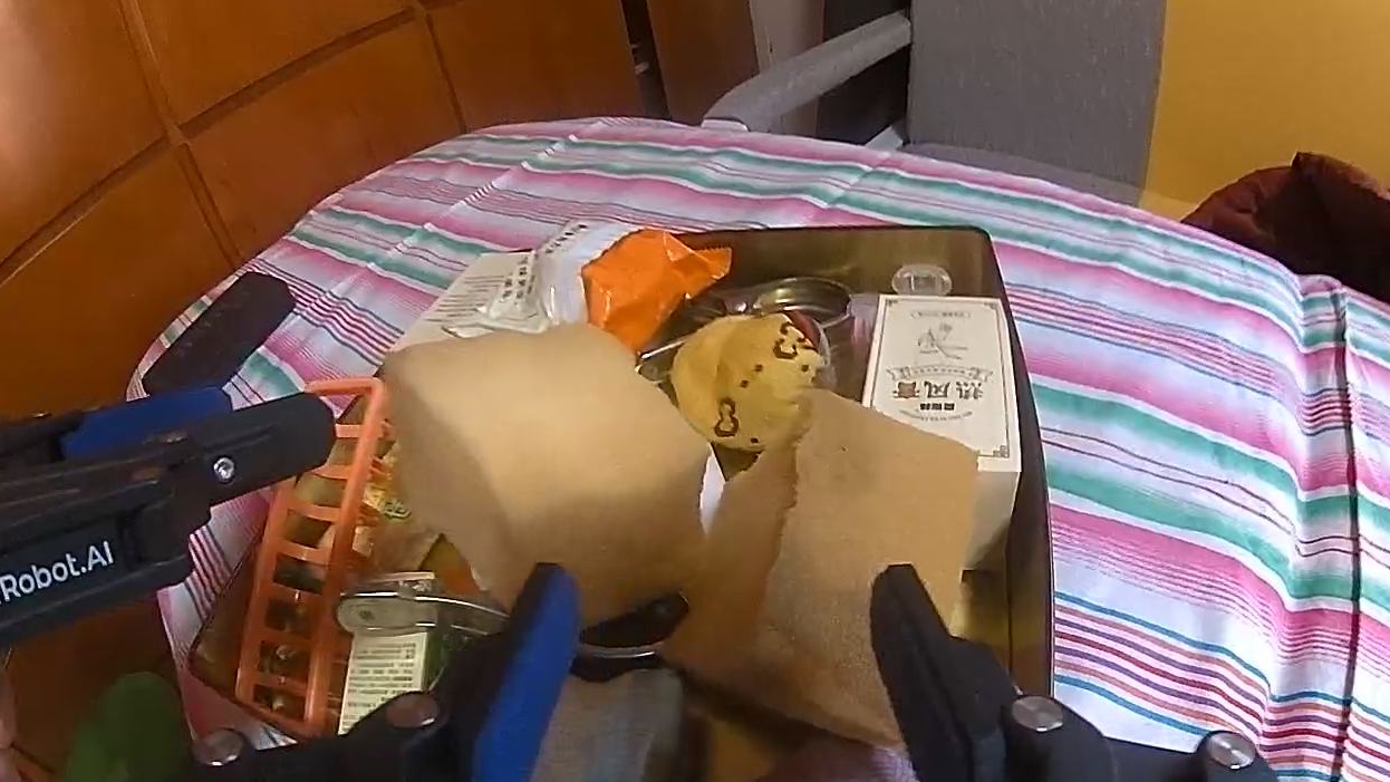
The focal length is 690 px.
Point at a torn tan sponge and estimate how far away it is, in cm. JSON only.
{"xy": [534, 449], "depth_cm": 16.8}
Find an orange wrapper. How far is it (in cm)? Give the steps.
Location: (646, 277)
Edges: (619, 241), (678, 307)
Size in the image = √((678 − 619)² + (307 − 241)²) = 89 px
Actual size ≈ 3.8 cm
Depth = focal length × actual size ÷ size in the image = 690 × 3.8 ÷ 89 = 29.5 cm
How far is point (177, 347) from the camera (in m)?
0.400
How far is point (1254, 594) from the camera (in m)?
0.187
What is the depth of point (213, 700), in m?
0.226
